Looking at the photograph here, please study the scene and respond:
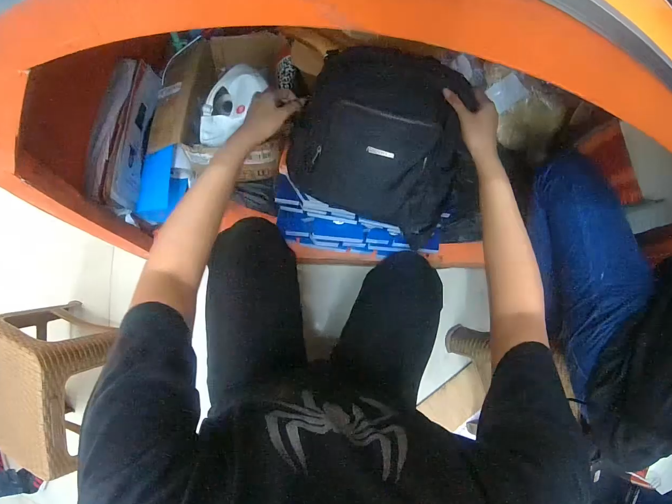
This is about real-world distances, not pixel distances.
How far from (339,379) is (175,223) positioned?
39.5cm

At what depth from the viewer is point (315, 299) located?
95.3 centimetres

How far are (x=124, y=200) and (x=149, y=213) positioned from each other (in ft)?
0.210

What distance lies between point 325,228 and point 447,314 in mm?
507

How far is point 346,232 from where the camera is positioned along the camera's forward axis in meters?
0.739

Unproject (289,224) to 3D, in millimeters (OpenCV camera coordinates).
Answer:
(-102, -62, 721)

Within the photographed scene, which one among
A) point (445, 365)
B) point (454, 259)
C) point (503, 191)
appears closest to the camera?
point (503, 191)

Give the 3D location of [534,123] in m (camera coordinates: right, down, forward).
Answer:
(0.598, -0.395, 0.809)

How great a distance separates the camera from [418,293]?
726mm

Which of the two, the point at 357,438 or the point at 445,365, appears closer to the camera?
the point at 357,438

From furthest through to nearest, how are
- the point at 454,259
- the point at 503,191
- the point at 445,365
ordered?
the point at 445,365 → the point at 454,259 → the point at 503,191

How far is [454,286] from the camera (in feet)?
3.227

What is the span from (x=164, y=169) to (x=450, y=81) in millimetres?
562

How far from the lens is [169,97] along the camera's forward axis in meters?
0.592

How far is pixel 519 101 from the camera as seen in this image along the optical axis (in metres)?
0.781

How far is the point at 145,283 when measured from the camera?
30.1 centimetres

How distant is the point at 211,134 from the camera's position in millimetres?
600

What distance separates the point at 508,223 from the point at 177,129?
613 millimetres

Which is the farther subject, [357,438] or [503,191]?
[503,191]

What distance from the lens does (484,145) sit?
40.1 cm

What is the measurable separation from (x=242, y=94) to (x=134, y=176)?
287 mm

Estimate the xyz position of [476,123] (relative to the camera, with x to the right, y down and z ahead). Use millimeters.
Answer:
(196, -181, 407)
